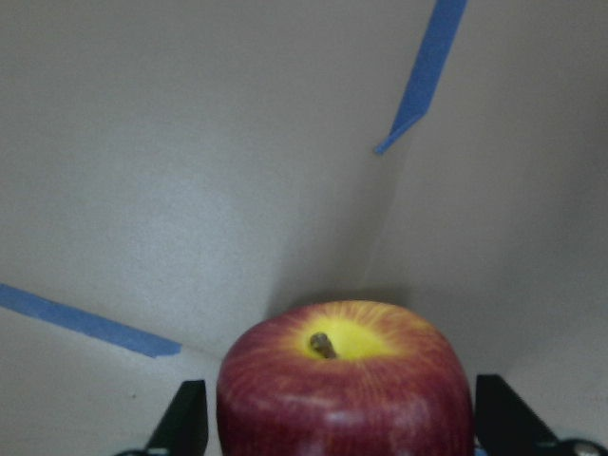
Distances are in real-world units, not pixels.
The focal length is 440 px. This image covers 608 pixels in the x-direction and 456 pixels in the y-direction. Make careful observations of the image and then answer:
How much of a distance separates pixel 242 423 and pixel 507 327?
0.103 m

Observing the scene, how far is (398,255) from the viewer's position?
164mm

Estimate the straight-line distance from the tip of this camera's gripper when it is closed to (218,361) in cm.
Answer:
5.0

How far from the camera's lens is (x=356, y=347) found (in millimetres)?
138

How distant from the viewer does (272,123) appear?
0.529 feet

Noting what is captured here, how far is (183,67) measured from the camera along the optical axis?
16.1 centimetres

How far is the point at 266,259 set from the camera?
169 mm

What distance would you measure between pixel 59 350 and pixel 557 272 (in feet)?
0.651

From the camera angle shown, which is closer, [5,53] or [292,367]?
[292,367]

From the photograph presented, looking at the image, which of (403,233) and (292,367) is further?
(403,233)

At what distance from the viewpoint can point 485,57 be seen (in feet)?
0.495

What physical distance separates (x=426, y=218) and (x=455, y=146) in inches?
1.08

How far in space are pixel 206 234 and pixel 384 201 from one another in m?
0.068

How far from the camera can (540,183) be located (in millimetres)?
155

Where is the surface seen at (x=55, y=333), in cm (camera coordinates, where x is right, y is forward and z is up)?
(-10.4, 18.3, -4.4)

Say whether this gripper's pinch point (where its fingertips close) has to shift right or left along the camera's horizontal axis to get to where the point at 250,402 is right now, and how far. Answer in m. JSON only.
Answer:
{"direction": "left", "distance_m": 0.027}

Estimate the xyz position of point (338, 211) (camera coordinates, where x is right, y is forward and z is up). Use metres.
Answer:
(0.012, 0.164, 0.006)

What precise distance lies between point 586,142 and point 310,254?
0.104 m

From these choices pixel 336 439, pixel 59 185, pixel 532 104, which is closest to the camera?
pixel 336 439

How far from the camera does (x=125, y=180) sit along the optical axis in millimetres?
170

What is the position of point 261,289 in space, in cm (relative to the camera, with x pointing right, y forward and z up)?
(-1.7, 17.1, -2.4)

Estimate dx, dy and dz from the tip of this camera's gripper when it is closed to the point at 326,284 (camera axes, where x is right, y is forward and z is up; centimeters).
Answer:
(-0.4, 0.8, 3.6)

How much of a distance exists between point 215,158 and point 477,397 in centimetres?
12.3

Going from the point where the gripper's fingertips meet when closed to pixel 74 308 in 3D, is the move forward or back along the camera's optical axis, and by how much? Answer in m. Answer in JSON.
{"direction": "forward", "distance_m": 0.020}

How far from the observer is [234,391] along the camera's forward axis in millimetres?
129

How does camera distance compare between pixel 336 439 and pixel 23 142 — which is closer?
pixel 336 439

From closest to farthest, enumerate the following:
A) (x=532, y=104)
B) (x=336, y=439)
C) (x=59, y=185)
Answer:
(x=336, y=439) < (x=532, y=104) < (x=59, y=185)
